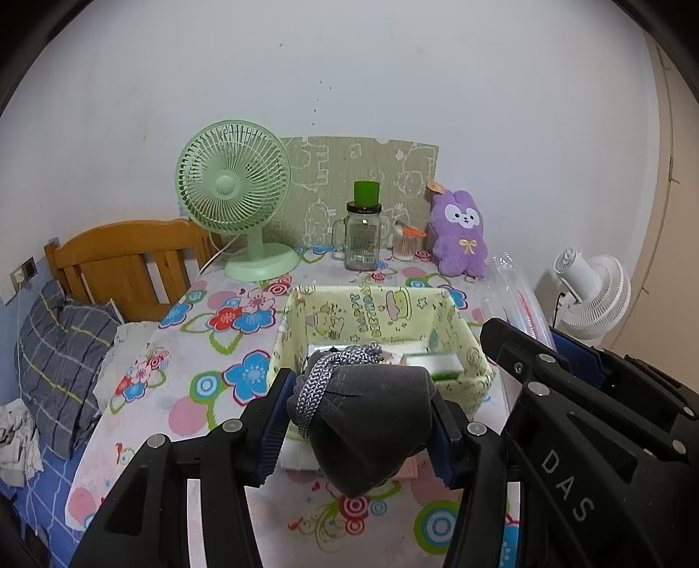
Who's farther from the camera here, pixel [491, 343] or pixel [392, 239]? Return JSON. -> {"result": "pixel [392, 239]"}
How long would a straight line from the dark rolled sock located at [371, 420] to the fabric bin located at [472, 350] be in cm? Return JSON. -> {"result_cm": 19.7}
What's the straight distance from pixel [309, 498] over to pixel [507, 429] in cm? Return JSON. -> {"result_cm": 21.7}
Tell me the distance between the camera and the dark rolled sock located at [371, 420]. Use cm. Return JSON. -> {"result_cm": 8.2}
How far from pixel [392, 239] is pixel [476, 91] in cm? Return JSON. -> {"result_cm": 47.1}
